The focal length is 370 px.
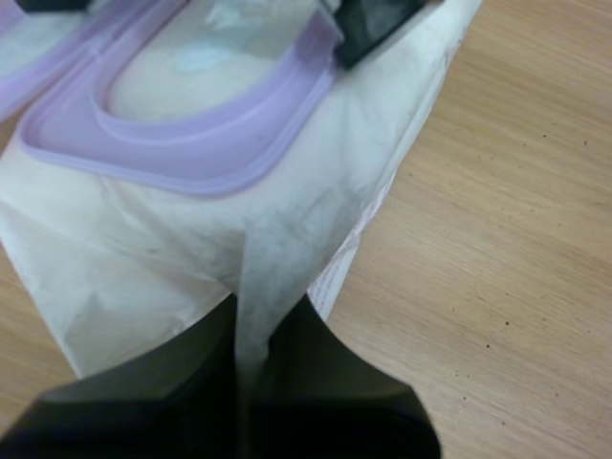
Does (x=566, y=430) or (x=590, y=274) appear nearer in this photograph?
(x=566, y=430)

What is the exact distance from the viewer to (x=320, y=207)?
0.166m

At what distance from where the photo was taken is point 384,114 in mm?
198

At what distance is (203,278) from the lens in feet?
0.500

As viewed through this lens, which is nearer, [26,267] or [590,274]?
[26,267]

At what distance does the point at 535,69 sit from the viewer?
226 mm

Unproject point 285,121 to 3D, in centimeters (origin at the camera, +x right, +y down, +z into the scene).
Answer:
(-1.4, -5.4, 18.7)

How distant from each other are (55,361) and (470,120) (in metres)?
0.218

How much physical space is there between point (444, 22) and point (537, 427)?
218mm

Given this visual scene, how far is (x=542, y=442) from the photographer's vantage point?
13.8cm

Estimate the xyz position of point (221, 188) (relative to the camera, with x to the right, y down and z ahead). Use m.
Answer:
(-0.041, -0.018, 0.166)

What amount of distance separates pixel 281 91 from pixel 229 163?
2.08 inches

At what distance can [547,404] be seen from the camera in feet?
0.473

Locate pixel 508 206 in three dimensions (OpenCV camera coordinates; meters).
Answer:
(0.095, -0.011, 0.180)

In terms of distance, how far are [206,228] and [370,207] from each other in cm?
7.4

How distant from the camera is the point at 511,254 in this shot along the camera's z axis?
169mm

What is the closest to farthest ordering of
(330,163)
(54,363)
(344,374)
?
(344,374) < (54,363) < (330,163)

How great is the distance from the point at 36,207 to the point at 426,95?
0.198 meters

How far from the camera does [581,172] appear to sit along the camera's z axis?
197mm

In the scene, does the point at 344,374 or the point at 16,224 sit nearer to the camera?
the point at 344,374

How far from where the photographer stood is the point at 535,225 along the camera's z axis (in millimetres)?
178

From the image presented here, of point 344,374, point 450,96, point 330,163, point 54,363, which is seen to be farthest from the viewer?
point 450,96

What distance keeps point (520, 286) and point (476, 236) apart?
0.028 metres
